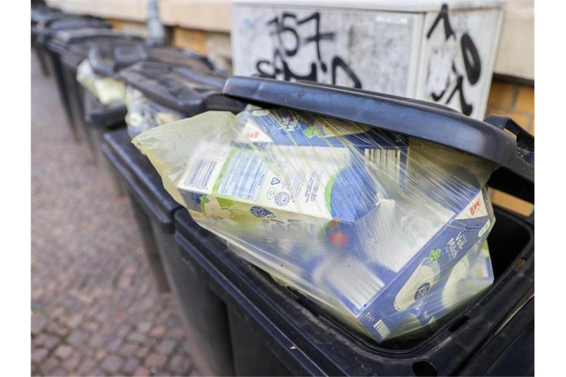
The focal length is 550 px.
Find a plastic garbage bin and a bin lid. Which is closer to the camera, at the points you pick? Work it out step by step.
Plastic garbage bin: pixel (111, 69), depth ≈ 146.6 cm
Bin lid: pixel (408, 121), depth ≈ 65.5 cm
Depths: 65.5 < 146.6
Answer: bin lid
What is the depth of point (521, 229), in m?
0.88
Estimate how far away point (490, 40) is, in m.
1.22
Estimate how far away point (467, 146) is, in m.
0.63
